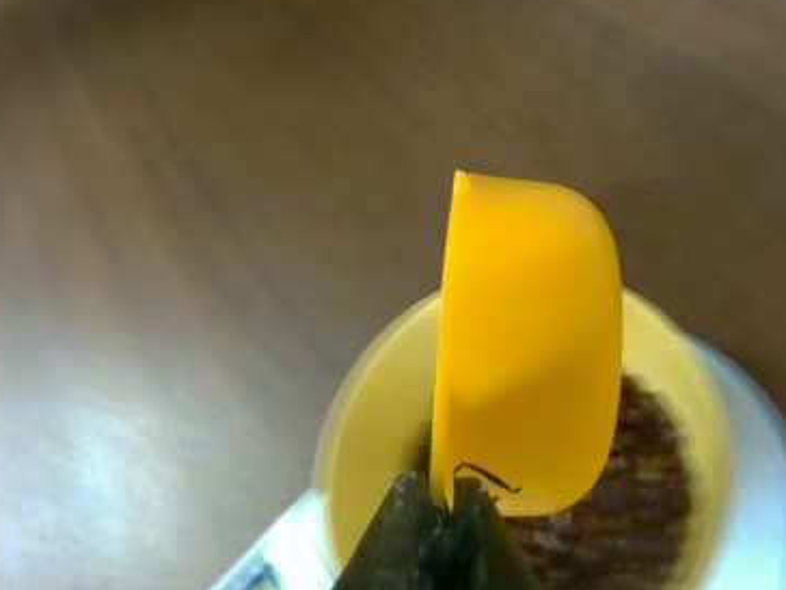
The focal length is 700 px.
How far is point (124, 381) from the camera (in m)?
0.393
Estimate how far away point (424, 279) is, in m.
0.346
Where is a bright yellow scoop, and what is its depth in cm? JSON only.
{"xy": [527, 383], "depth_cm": 10.8}
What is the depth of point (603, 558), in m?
0.207
